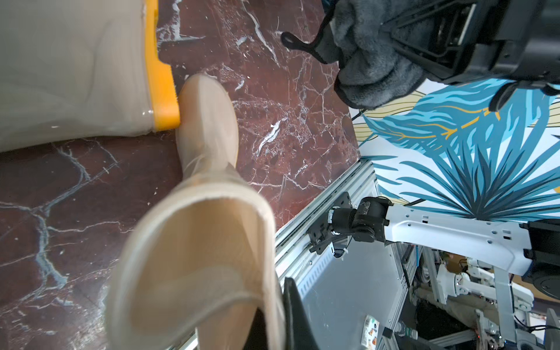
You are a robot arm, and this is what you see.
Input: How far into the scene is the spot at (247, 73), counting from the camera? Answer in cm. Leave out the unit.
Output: 39.4
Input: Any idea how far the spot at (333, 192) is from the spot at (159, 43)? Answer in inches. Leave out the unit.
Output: 19.3
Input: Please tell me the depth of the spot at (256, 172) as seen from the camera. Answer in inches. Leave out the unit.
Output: 15.4
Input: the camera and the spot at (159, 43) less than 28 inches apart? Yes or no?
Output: yes
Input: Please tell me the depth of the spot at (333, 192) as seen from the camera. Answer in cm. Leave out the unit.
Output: 56.5
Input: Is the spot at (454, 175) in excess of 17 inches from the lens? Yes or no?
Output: yes
